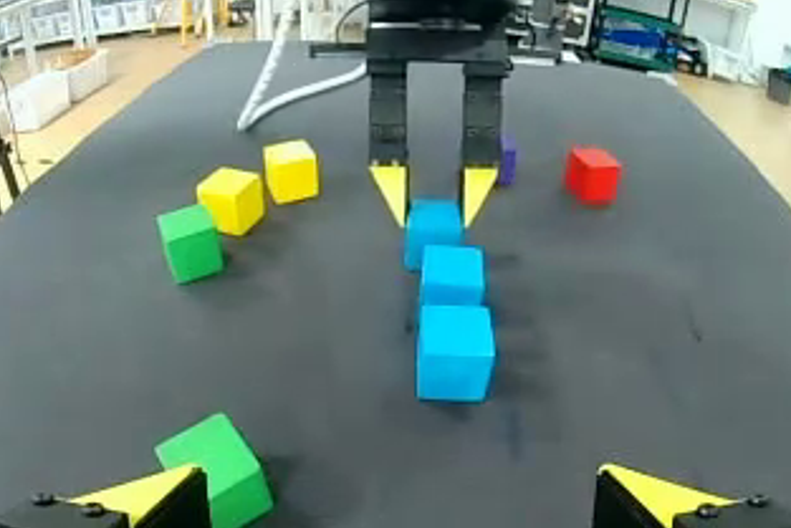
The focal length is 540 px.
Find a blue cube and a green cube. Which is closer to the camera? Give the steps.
Blue cube: at (458, 332), depth ≈ 22.4 cm
Green cube: at (238, 493), depth ≈ 16.4 cm
Compare the depths: 16.4 < 22.4
Closer to the camera: green cube
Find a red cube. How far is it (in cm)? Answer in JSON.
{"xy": [592, 168], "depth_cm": 36.2}
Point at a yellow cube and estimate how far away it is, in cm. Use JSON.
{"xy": [233, 193], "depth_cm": 30.3}
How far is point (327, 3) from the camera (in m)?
2.99
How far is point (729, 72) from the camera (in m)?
3.75
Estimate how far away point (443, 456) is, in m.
0.21
